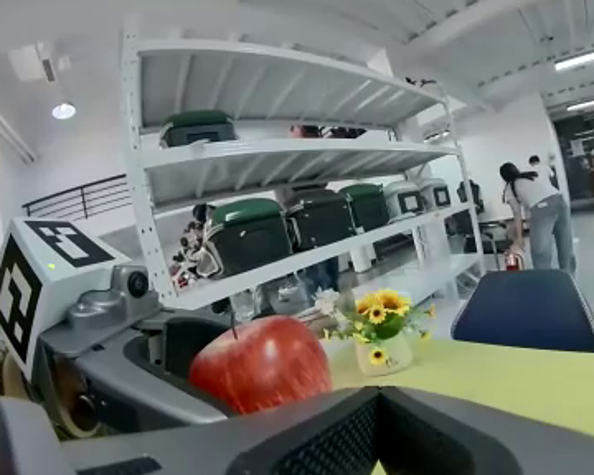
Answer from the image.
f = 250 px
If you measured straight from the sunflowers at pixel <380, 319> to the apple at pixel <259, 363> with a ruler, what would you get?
0.4 meters
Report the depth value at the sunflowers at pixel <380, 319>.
0.4 meters
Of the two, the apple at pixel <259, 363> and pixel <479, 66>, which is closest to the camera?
the apple at pixel <259, 363>
